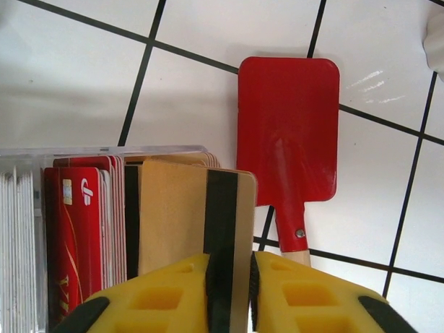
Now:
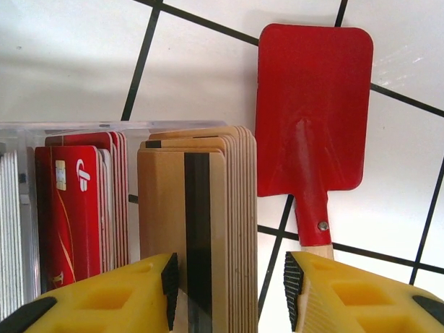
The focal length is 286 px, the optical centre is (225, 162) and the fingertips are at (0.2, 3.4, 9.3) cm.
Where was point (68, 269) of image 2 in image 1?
[72, 273]
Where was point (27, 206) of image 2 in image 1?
[39, 218]
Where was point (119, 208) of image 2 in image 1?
[117, 218]
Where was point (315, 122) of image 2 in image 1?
[291, 141]
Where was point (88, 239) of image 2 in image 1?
[90, 245]
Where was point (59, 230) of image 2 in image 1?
[65, 238]
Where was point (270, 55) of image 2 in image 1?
[249, 84]
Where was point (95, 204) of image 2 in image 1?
[97, 216]
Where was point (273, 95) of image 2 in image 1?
[252, 118]
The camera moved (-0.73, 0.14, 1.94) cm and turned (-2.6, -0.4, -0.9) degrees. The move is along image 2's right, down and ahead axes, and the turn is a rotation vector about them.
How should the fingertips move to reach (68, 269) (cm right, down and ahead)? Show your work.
In image 1: (72, 273)
Lens distortion: small
Without the rotation = (72, 273) rotated by (2.6, 0.4, 0.9) degrees = (75, 256)
Parallax in y = 256 − 269 = -13 px
Pixels from centre = 256 − 162 = 94 px
Depth = (focal length × move down − pixels from centre × move ahead) ÷ parallax = (286 × 0.14 − 94 × 1.94) ÷ (-13) = (40.04 − 182.36) ÷ (-13) = -142.32 ÷ (-13) = 10.9 cm
Right of the camera = (x − centre x) × depth ÷ focal length = (68 − 225) × 10.9 ÷ 286 = -6.0 cm
Down from the camera = (y − centre y) × depth ÷ focal length = (269 − 162) × 10.9 ÷ 286 = 4.1 cm
Offset = (right, down, depth) − fingertips = (-6.0, 4.1, 10.9) − (0.2, 3.4, 9.3) = (-6.2, 0.7, 1.6) cm
Is that point where the fingertips would close? no
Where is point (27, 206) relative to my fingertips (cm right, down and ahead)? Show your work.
In image 1: (39, 218)
Lens distortion: small
Without the rotation = (39, 218) rotated by (2.6, 0.4, 0.9) degrees = (42, 202)
Parallax in x = 42 − 27 = 15 px
Pixels from centre = 42 − 225 = -183 px
Depth = (focal length × move right − pixels from centre × move ahead) ÷ parallax = (286 × (-0.73) − (-183) × 1.94) ÷ 15 = (-208.78 − (-355.02)) ÷ 15 = 146.24 ÷ 15 = 9.7 cm
Right of the camera = (x − centre x) × depth ÷ focal length = (27 − 225) × 9.7 ÷ 286 = -6.7 cm
Down from the camera = (y − centre y) × depth ÷ focal length = (206 − 162) × 9.7 ÷ 286 = 1.5 cm
Offset = (right, down, depth) − fingertips = (-6.7, 1.5, 9.7) − (0.2, 3.4, 9.3) = (-6.9, -1.9, 0.4) cm
Is that point where the fingertips would close? no
